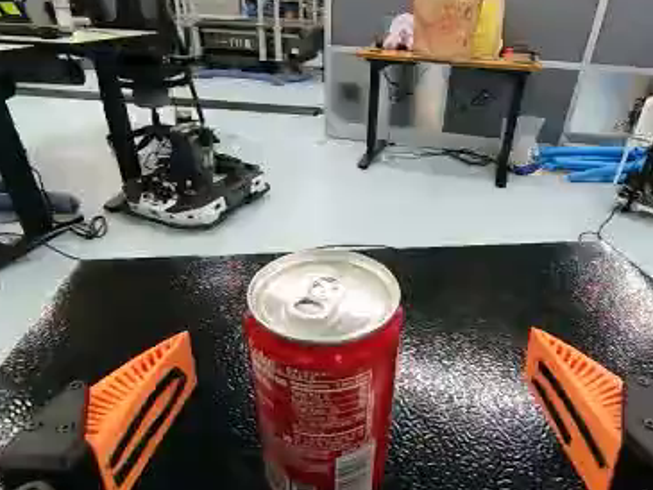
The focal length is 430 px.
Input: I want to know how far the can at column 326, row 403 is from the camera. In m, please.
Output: 0.14 meters
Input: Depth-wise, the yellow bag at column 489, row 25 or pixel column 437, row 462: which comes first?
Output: pixel column 437, row 462
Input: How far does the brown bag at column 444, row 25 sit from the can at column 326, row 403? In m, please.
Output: 2.49 meters
